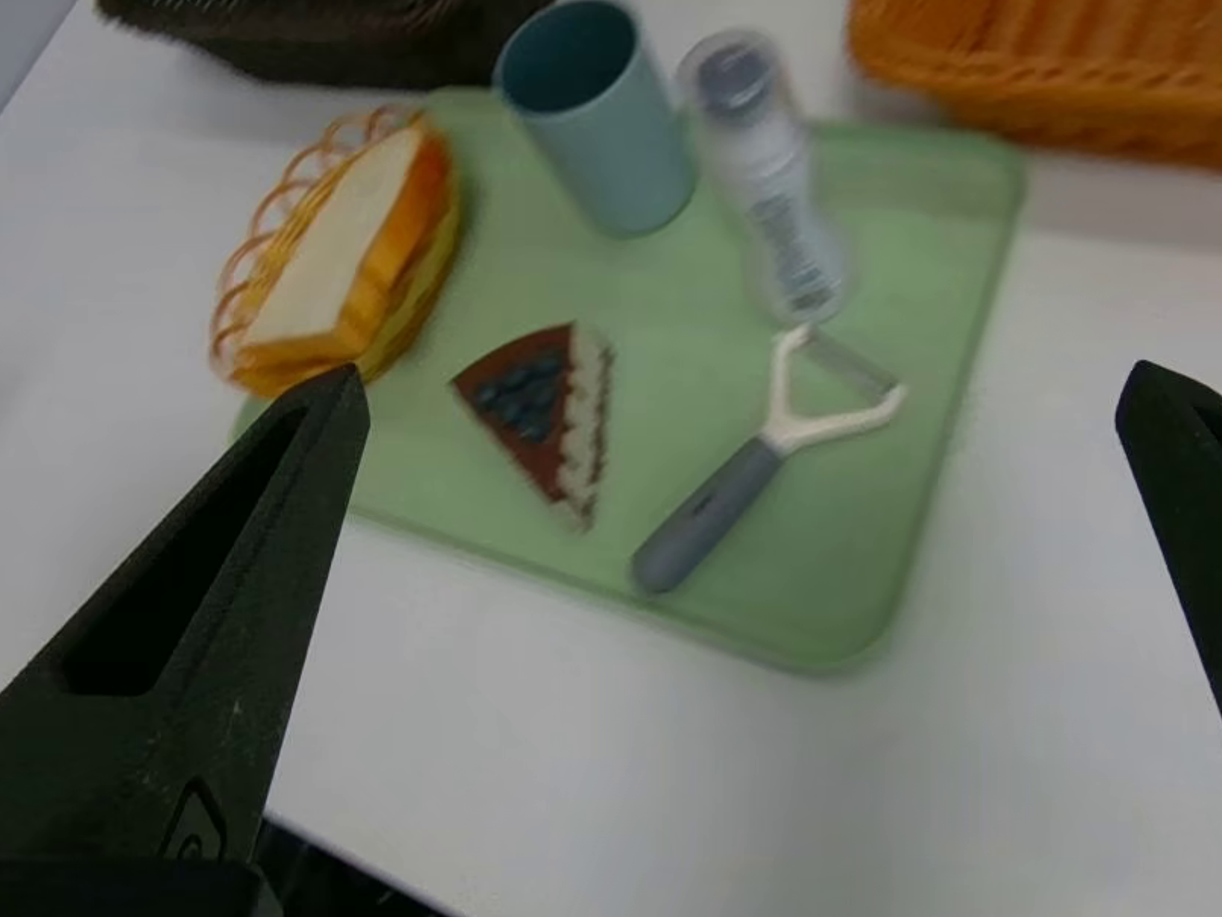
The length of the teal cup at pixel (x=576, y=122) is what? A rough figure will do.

12 cm

